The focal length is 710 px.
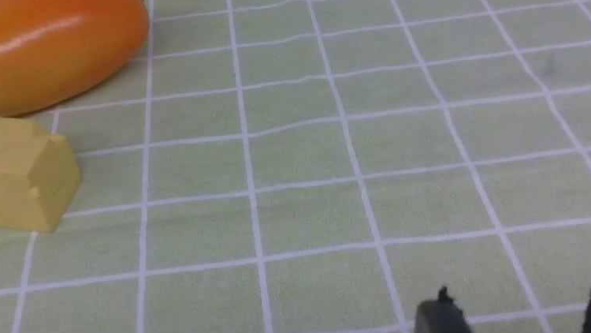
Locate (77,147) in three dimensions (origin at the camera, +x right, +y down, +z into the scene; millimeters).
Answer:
(-104, -9, 334)

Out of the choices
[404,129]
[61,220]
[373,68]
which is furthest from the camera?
[373,68]

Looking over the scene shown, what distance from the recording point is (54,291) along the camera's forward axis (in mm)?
271

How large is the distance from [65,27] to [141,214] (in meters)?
0.104

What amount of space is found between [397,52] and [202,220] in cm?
14.5

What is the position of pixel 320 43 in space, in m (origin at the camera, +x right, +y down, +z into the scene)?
(0.013, -0.065, 0.384)

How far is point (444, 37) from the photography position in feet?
1.249

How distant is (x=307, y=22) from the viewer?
0.401 meters

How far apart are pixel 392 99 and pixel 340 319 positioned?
0.128 m

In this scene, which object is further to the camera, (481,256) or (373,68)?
(373,68)

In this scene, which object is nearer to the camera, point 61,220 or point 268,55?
point 61,220

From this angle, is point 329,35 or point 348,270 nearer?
point 348,270

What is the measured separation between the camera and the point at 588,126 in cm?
32.5

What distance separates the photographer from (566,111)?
0.333 metres

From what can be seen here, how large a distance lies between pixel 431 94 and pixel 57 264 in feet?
0.619

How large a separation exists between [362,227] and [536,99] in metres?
0.113

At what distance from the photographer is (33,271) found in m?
0.279

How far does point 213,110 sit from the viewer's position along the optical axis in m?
0.349

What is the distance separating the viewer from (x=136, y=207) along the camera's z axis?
303mm

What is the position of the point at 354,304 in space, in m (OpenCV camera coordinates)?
(0.021, 0.050, 0.261)

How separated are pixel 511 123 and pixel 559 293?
0.094 metres

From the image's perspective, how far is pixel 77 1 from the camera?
341 millimetres

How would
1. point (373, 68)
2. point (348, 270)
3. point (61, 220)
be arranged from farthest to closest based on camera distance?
point (373, 68) → point (61, 220) → point (348, 270)
